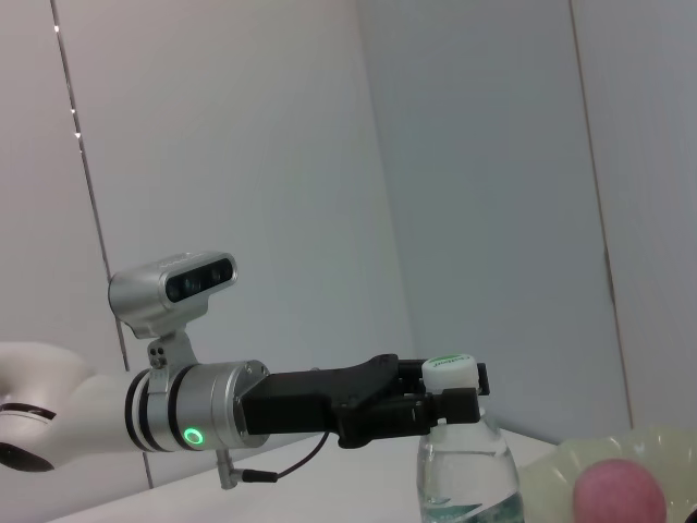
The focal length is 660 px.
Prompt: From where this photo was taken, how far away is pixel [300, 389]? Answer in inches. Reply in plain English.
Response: Pixel [300, 389] has a depth from the camera of 16.4 inches.

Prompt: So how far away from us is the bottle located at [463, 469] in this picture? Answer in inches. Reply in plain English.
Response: The bottle located at [463, 469] sits 14.8 inches from the camera.

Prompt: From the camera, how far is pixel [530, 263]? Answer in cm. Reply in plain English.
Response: The z-distance from the camera to pixel [530, 263] is 70.0 centimetres.

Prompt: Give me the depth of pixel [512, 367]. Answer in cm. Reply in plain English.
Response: In this image, the depth of pixel [512, 367] is roughly 76.4 centimetres.

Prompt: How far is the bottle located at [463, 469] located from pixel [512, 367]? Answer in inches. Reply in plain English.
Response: The distance of the bottle located at [463, 469] from pixel [512, 367] is about 16.0 inches.

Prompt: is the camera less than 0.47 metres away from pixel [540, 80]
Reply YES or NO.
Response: NO.

